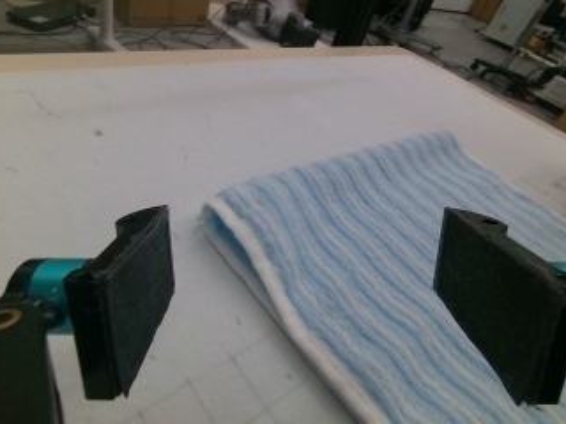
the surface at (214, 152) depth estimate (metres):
0.26
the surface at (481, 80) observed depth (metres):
3.13
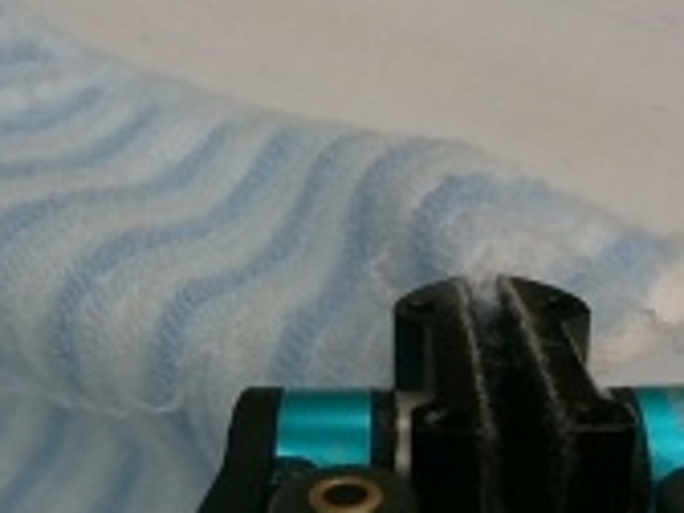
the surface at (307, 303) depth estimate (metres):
0.15
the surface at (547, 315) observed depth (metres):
0.09
